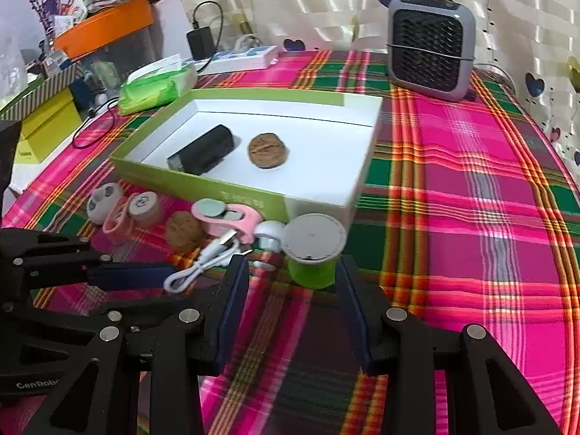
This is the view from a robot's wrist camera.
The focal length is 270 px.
Operator: Measured side to side, is the walnut larger than 0.06 m?
Robot: No.
Operator: Which has the larger distance to the camera, the black block or the power strip?
Robot: power strip
Operator: Say which is more distant from the camera: the green-based round cap or the green box.
Robot: green box
Operator: distance camera the plaid cloth
In m, please. Digits only.
Robot: 0.163
Operator: How distant is the grey mini heater at pixel (x=429, y=44) from the green box at pixel (x=220, y=187)? In m, please. Digits only.
Robot: 0.292
